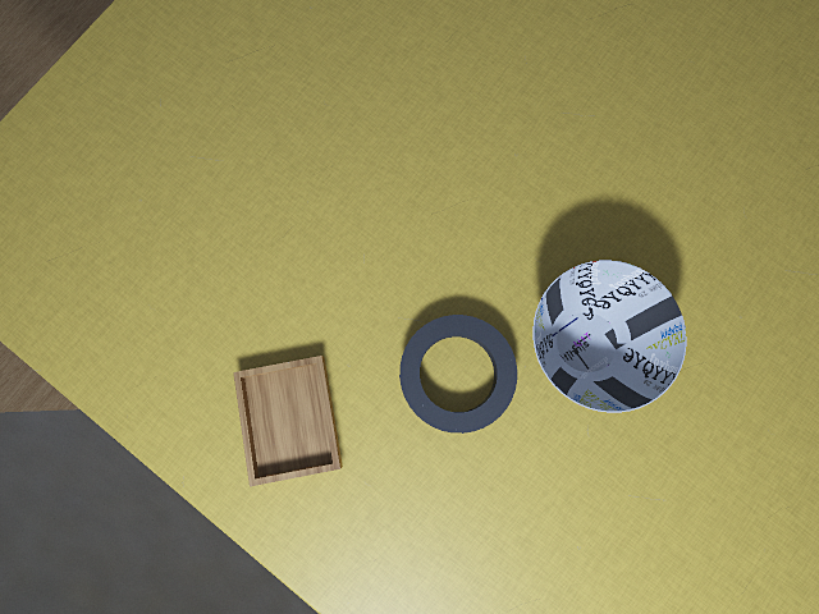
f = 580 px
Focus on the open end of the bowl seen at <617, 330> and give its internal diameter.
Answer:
13.5 cm
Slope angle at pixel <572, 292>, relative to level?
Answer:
58°
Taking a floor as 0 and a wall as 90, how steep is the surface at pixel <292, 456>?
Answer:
0°
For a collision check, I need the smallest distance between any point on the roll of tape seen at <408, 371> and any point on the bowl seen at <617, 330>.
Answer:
2.8 cm
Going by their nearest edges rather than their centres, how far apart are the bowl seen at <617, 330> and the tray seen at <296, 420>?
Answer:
20.4 cm
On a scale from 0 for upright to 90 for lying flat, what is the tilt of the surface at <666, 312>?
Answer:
21°
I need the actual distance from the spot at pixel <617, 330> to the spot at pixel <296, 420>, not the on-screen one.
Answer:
33.6 cm
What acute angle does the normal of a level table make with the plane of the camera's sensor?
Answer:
81°
